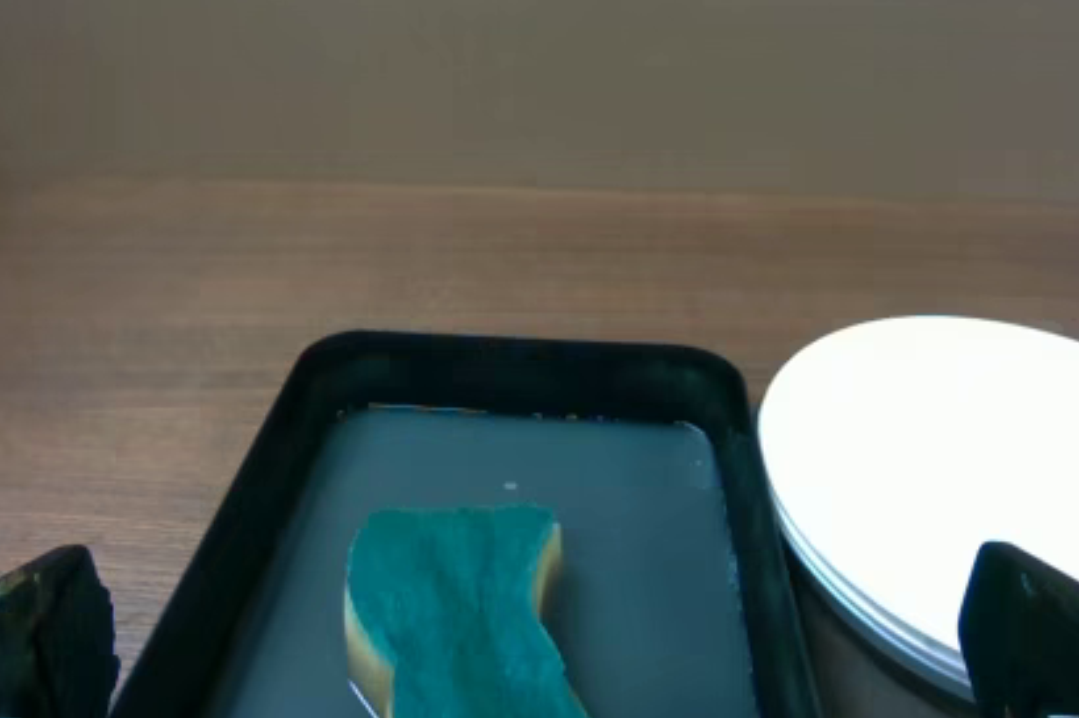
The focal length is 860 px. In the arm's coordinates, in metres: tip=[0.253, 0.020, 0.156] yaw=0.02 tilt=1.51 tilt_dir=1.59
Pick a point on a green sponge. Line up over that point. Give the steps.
Green sponge: at (459, 669)
Going straight down, the gripper lands: below the image
Gap right in the image ~ -0.019 m
Gap up in the image ~ 0.090 m
Image right, in the arm's axes = (cos(yaw), sin(yaw)) = (cos(0.02), sin(0.02)) = (1.000, 0.020)
Image up, in the arm's axes = (-sin(yaw), cos(yaw)) = (-0.020, 1.000)
Move = gap right * image right + gap up * image up = -0.019 * (1.000, 0.020) + 0.090 * (-0.020, 1.000) = (-0.021, 0.090) m
Goal = tip + move = (0.253, 0.020) + (-0.021, 0.090) = (0.232, 0.110) m
Distance to move = sqrt((-0.021)**2 + 0.090**2) = 0.092 m
Lined up to begin with (within 0.02 m)? 0.092 >= 0.02, so no
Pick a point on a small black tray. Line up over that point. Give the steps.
Small black tray: at (598, 390)
Going straight down, the gripper lands: below the image
Gap right in the image ~ 0.030 m
Gap up in the image ~ 0.240 m
Image right, in the arm's axes = (cos(yaw), sin(yaw)) = (cos(0.02), sin(0.02)) = (1.000, 0.020)
Image up, in the arm's axes = (-sin(yaw), cos(yaw)) = (-0.020, 1.000)
Move = gap right * image right + gap up * image up = 0.030 * (1.000, 0.020) + 0.240 * (-0.020, 1.000) = (0.025, 0.241) m
Goal = tip + move = (0.253, 0.020) + (0.025, 0.241) = (0.278, 0.261) m
Distance to move = sqrt(0.025**2 + 0.241**2) = 0.242 m
Lined up to begin with (within 0.02 m)? 0.242 >= 0.02, so no
